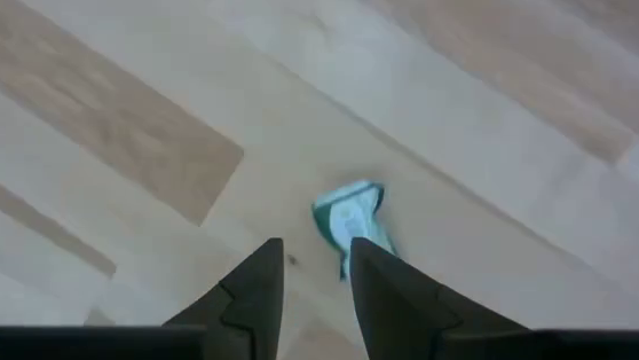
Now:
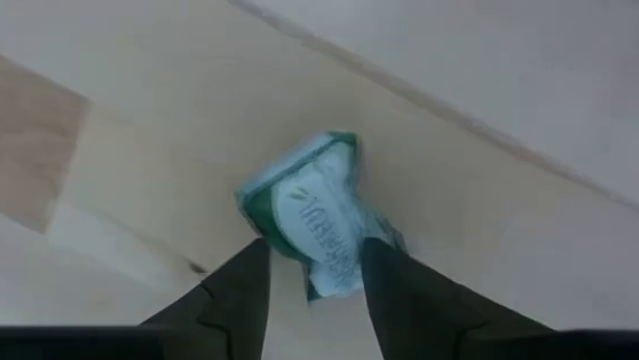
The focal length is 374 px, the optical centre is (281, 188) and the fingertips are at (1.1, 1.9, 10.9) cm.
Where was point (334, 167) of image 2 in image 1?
[368, 201]
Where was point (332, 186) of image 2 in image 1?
[365, 211]
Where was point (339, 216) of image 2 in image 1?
[365, 228]
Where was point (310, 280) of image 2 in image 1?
[342, 265]
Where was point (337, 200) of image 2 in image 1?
[366, 219]
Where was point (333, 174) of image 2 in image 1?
[366, 204]
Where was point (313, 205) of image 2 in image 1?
[352, 220]
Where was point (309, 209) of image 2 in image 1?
[350, 221]
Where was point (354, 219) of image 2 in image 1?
[373, 231]
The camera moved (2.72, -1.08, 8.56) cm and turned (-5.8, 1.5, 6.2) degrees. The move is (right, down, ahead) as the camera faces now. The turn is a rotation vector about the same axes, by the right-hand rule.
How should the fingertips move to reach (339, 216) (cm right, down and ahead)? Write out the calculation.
Same point in image 1: (365, 228)
Lens distortion: small
With the camera's turn undone = (365, 228) rotated by (5.8, -1.5, -6.2) degrees = (356, 181)
Parallax in y = 181 − 216 = -35 px
Pixels from centre = 181 − 188 = -7 px
Depth = (focal length × move down − pixels from centre × move ahead) / parallax = (374 × (-1.08) − (-7) × 8.56) / (-35) = (-403.92 − (-59.92)) / (-35) = -344 / (-35) = 9.8 cm
Right of the camera = (x − centre x) × depth / focal length = (339 − 281) × 9.8 / 374 = 1.5 cm
Down from the camera = (y − centre y) × depth / focal length = (216 − 188) × 9.8 / 374 = 0.7 cm
Offset = (right, down, depth) − fingertips = (1.5, 0.7, 9.8) − (1.1, 1.9, 10.9) = (0.4, -1.2, -1.1) cm
Would the fingertips close on that exact spot? maybe
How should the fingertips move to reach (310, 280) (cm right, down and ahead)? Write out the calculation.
Same point in image 1: (342, 265)
Lens distortion: small
With the camera's turn undone = (342, 265) rotated by (5.8, -1.5, -6.2) degrees = (337, 220)
Parallax in y = 220 − 280 = -60 px
Pixels from centre = 220 − 188 = 32 px
Depth = (focal length × move down − pixels from centre × move ahead) / parallax = (374 × (-1.08) − 32 × 8.56) / (-60) = (-403.92 − 273.92) / (-60) = -677.84 / (-60) = 11.3 cm
Right of the camera = (x − centre x) × depth / focal length = (310 − 281) × 11.3 / 374 = 0.9 cm
Down from the camera = (y − centre y) × depth / focal length = (280 − 188) × 11.3 / 374 = 2.8 cm
Offset = (right, down, depth) − fingertips = (0.9, 2.8, 11.3) − (1.1, 1.9, 10.9) = (-0.2, 0.9, 0.4) cm
Would the fingertips close on that exact spot? maybe
